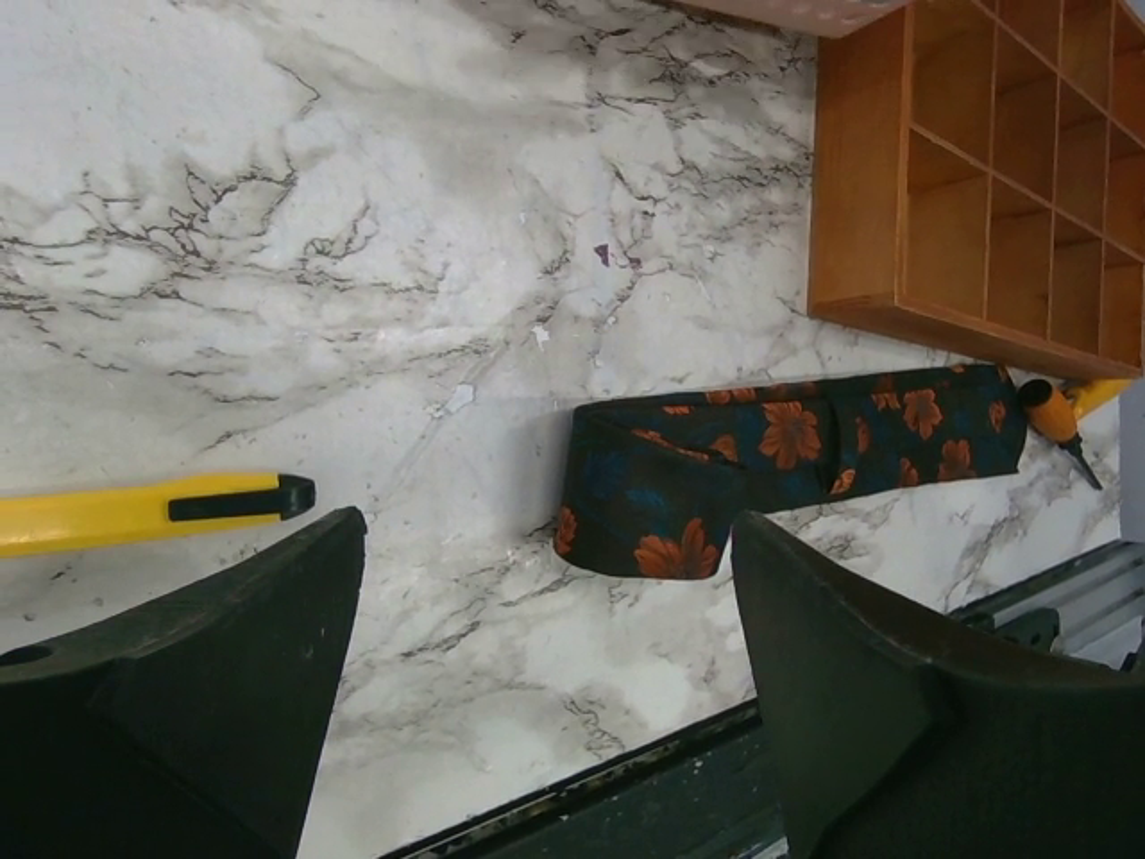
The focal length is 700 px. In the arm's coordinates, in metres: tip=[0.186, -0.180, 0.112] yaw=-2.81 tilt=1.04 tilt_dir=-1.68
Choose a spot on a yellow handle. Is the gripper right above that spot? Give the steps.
Yellow handle: at (104, 518)
Where the gripper would land: (377, 500)
Error right in the picture ≈ -0.075 m
Error up in the picture ≈ -0.001 m
Picture right, in the arm's axes = (cos(yaw), sin(yaw)) = (cos(-2.81), sin(-2.81)) = (-0.946, -0.326)
Picture up, in the arm's axes = (-sin(yaw), cos(yaw)) = (0.326, -0.946)
Move = error right * picture right + error up * picture up = -0.075 * (-0.946, -0.326) + (-0.001) * (0.326, -0.946) = (0.071, 0.025) m
New position = tip + move = (0.186, -0.180) + (0.071, 0.025) = (0.257, -0.155) m
Length of the move = sqrt(0.071^2 + 0.025^2) = 0.075 m
Lined up (within 0.02 m)? 0.075 >= 0.02, so no
